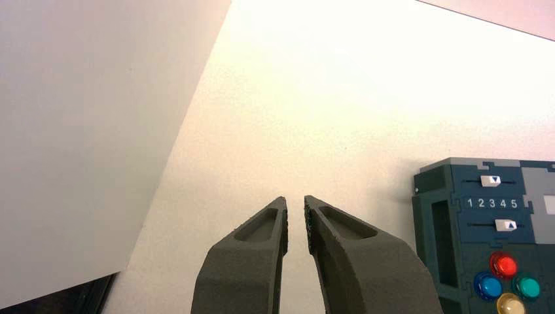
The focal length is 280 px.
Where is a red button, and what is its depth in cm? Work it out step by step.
Pixel: (503, 267)
Endpoints: (503, 252), (503, 278)
Span in the image = 278 − 252 = 26 px
Real span ≈ 3.0 cm
Depth = focal length × real span ÷ span in the image = 280 × 3.0 ÷ 26 = 32.3 cm
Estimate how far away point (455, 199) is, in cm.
36.4
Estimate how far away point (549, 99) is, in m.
0.512
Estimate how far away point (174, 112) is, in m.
0.421
